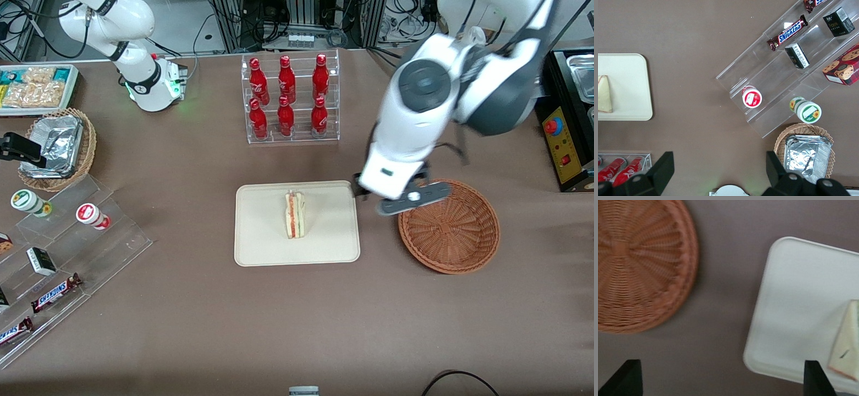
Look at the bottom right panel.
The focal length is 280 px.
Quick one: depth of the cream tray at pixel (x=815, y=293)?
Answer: 20 inches
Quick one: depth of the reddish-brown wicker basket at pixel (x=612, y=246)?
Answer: 20 inches
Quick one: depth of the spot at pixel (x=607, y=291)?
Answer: 21 inches
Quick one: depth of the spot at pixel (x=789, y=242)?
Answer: 19 inches
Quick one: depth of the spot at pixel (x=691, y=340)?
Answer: 22 inches
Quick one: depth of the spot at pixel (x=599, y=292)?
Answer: 21 inches
